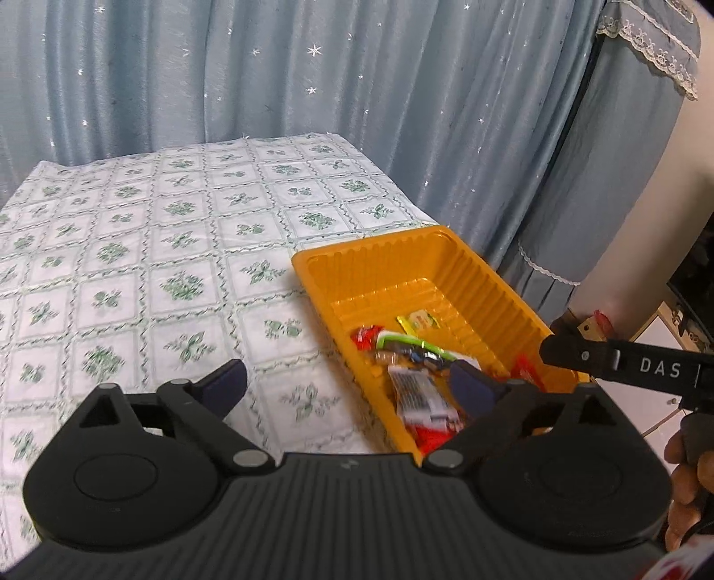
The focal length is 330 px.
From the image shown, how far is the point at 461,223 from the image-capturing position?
52.79 inches

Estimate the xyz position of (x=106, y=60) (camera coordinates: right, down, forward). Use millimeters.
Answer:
(-521, -480, 449)

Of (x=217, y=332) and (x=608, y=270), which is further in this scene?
(x=608, y=270)

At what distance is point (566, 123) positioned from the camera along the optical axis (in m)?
0.957

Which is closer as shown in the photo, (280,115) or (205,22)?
(205,22)

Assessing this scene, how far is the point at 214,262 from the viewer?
0.389 meters

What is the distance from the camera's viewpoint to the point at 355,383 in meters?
0.308

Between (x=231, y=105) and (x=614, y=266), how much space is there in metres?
1.582

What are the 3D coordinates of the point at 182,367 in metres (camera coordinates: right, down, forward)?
(-0.159, 0.082, 0.286)

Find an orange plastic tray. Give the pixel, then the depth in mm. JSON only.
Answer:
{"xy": [469, 268], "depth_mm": 380}

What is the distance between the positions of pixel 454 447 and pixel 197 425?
6.0 centimetres

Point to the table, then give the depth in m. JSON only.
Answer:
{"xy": [134, 268], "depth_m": 0.357}

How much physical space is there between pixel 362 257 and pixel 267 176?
0.296m

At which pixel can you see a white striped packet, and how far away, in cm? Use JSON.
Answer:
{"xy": [417, 395], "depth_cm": 25.6}

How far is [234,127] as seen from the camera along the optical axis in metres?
0.704

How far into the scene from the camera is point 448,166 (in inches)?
44.49

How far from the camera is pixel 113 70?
18.99 inches

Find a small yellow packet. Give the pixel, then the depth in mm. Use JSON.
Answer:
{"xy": [417, 320], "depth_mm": 363}

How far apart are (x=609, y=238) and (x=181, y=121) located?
1471 millimetres

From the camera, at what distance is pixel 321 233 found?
462 mm

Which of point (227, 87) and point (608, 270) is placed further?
point (608, 270)
